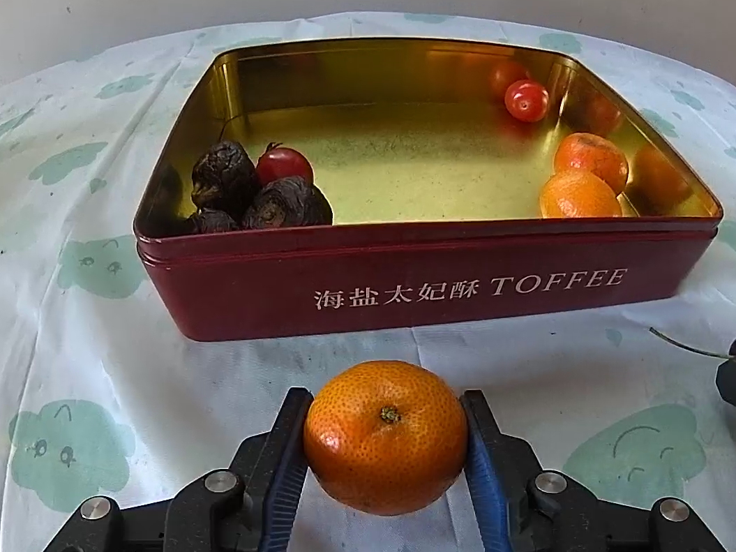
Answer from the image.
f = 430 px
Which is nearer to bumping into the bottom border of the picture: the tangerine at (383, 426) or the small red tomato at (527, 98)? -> The tangerine
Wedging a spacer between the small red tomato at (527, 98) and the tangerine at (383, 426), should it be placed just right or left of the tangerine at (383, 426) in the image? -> Right
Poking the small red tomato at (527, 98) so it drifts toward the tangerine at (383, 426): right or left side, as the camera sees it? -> Right
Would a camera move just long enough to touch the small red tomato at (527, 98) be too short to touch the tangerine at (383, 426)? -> No
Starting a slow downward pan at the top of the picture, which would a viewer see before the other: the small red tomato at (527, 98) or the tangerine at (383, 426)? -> The small red tomato
